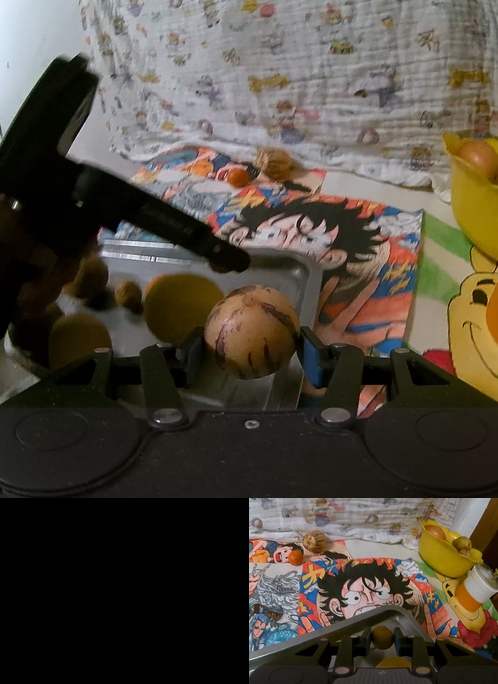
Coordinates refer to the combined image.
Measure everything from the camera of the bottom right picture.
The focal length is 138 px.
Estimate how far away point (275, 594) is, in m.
0.184
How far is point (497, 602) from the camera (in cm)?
48.1
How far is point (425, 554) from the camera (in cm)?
35.0
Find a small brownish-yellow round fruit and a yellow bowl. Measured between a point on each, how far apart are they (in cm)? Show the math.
Small brownish-yellow round fruit: pixel (382, 639), depth ~ 14.0 cm
Yellow bowl: pixel (442, 558), depth ~ 30.7 cm
Gap in the image plane ~ 20.5 cm
Depth gap = 30.7 - 14.0 = 16.7 cm
Total distance = sqrt(gap in the image plane**2 + depth gap**2) = sqrt(20.5**2 + 16.7**2) = 26.4 cm
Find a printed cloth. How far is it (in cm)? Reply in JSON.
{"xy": [353, 506], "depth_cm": 27.4}
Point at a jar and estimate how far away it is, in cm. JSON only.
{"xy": [474, 591], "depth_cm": 25.9}
